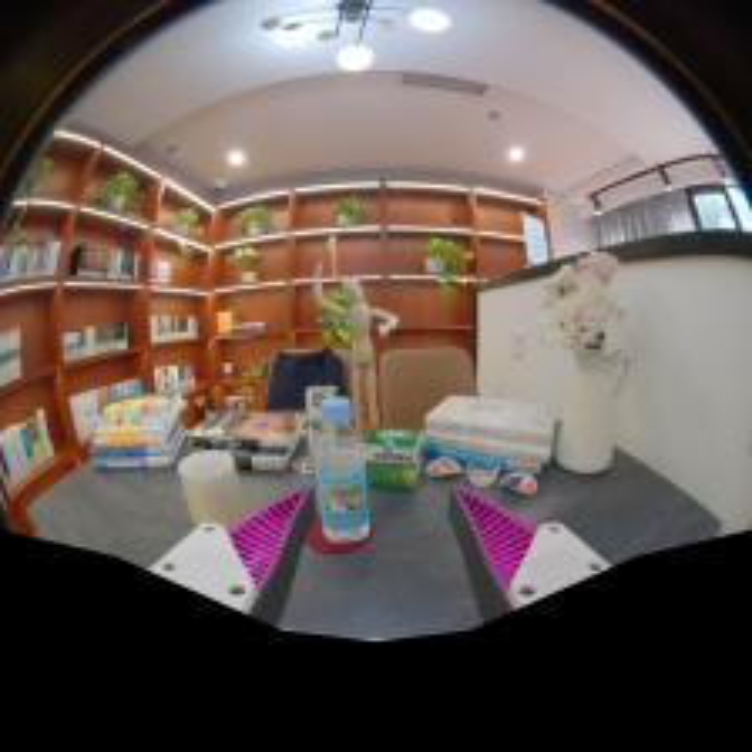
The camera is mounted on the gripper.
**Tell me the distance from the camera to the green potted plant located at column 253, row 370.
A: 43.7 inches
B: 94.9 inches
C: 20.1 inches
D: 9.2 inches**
B: 94.9 inches

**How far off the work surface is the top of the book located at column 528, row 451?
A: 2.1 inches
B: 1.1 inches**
A: 2.1 inches

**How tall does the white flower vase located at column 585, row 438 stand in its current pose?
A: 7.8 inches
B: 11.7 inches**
A: 7.8 inches

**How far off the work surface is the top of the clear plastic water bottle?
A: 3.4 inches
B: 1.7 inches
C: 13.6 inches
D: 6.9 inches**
D: 6.9 inches

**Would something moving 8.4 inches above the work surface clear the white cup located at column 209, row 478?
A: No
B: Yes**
B: Yes

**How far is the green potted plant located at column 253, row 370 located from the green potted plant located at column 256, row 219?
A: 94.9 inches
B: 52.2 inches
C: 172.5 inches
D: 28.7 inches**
B: 52.2 inches

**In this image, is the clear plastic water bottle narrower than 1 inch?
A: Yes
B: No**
B: No

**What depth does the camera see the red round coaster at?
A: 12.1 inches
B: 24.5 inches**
A: 12.1 inches

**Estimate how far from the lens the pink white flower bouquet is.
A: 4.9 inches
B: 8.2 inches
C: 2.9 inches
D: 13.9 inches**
D: 13.9 inches

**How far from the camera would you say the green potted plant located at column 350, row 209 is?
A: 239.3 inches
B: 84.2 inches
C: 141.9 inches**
B: 84.2 inches

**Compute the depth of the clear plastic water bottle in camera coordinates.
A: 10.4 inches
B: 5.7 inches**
A: 10.4 inches

